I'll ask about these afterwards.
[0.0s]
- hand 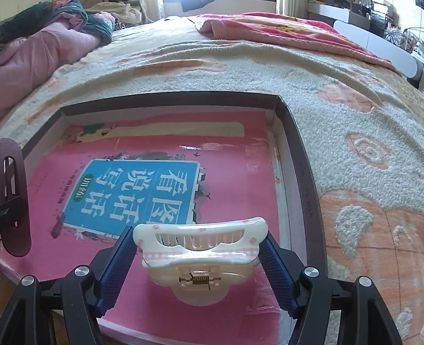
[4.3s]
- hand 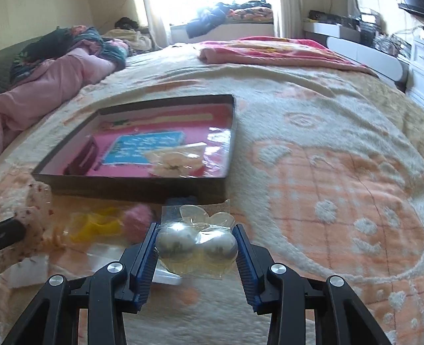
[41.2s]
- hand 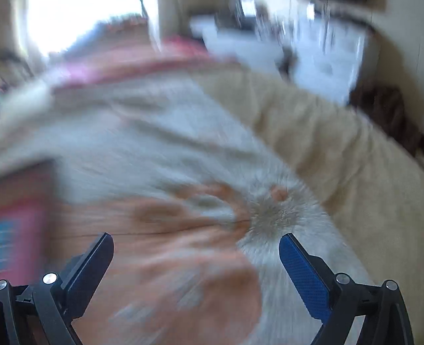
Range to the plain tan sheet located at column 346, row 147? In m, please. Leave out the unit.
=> 0.295
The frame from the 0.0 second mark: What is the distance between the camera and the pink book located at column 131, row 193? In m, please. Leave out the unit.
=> 0.161
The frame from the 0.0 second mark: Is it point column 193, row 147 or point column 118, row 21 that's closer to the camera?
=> point column 193, row 147
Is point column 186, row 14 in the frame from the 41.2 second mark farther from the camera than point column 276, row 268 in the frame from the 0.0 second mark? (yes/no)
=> yes
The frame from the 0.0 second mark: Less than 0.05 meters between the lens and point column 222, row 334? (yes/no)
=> no
